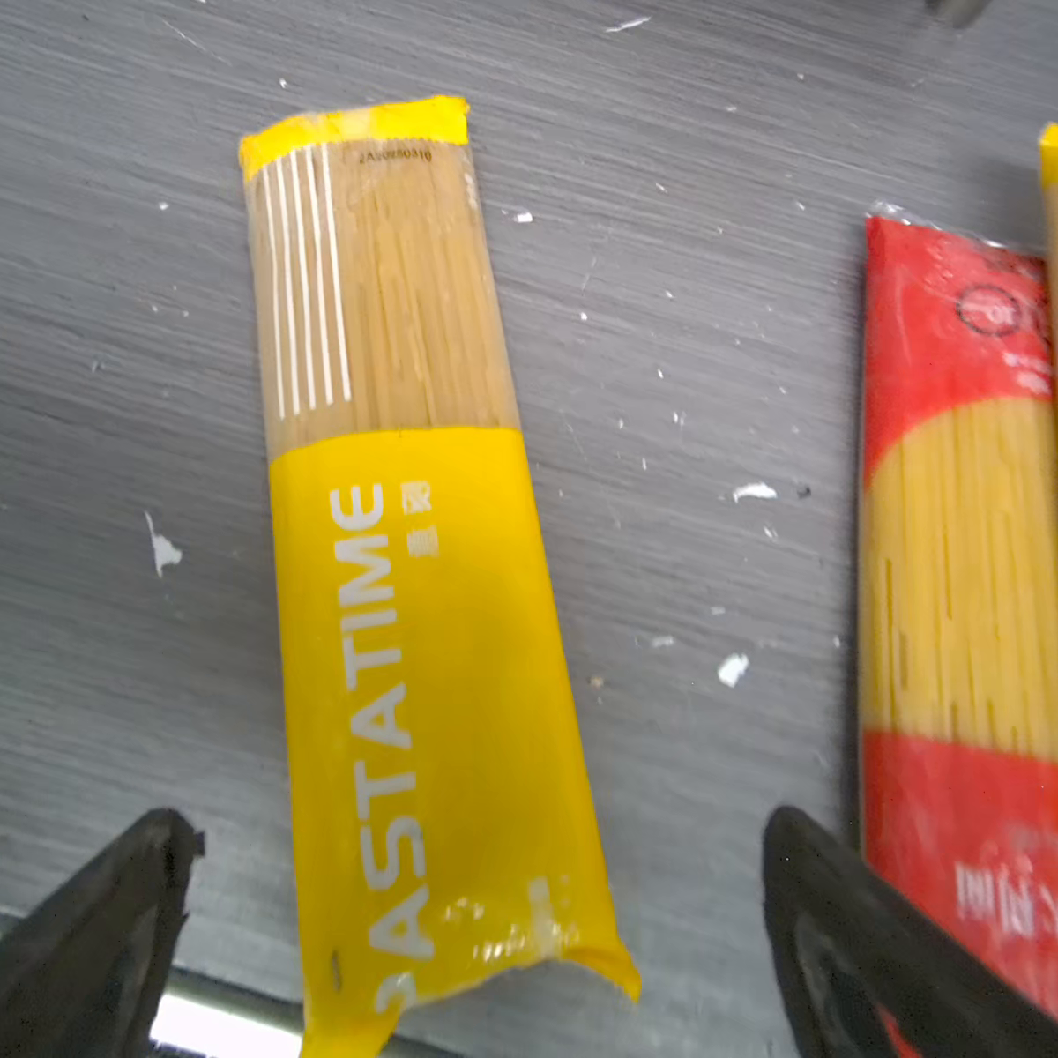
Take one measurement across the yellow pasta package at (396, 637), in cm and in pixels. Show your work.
True span: about 23.9 cm
Edge pixels: (294, 117), (466, 988)
Span in the image = sqrt((466 - 294)^2 + (988 - 117)^2) = 888 px
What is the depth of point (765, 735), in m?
0.19
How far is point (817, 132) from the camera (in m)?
0.26
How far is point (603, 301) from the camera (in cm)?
22.5
